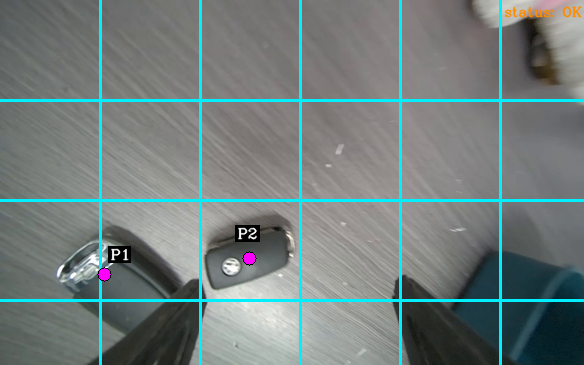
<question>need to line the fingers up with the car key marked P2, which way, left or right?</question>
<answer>Left.</answer>
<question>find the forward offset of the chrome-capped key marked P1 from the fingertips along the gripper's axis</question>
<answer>~2.9cm.</answer>
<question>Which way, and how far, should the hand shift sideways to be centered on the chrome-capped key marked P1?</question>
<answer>Left by 12.4cm.</answer>
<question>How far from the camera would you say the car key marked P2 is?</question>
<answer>~15.5cm.</answer>
